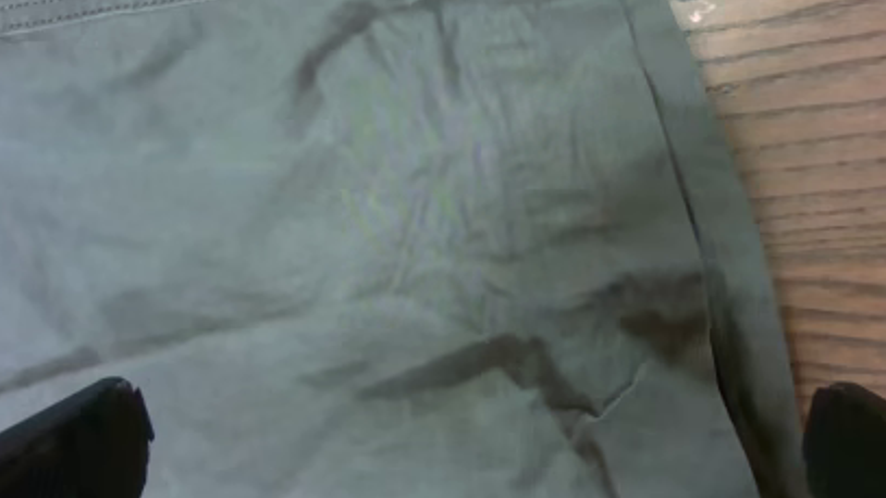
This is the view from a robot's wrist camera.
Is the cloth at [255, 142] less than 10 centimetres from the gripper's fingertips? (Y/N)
N

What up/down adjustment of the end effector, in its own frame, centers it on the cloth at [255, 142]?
down 3.0 centimetres

